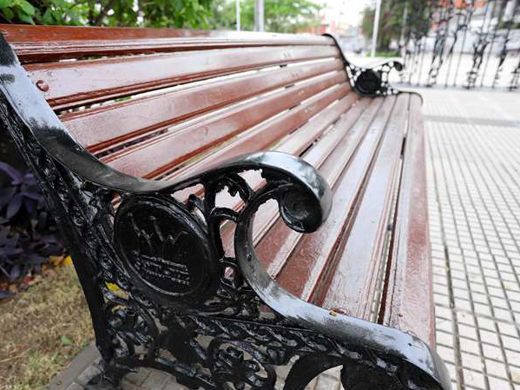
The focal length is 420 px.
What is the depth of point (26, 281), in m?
1.68
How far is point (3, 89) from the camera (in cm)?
85.0
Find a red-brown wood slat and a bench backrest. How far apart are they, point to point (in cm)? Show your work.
Red-brown wood slat: pixel (133, 40), depth ≈ 112.0 cm
Bench backrest: pixel (181, 90), depth ≈ 122.2 cm
Difference across the image ≈ 15.5 cm
Depth difference = 122.2 - 112.0 = 10.2 cm
Straight-line distance = √(difference across the image² + depth difference²) = √(15.5² + 10.2²) = 18.6 cm
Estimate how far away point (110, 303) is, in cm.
107.5
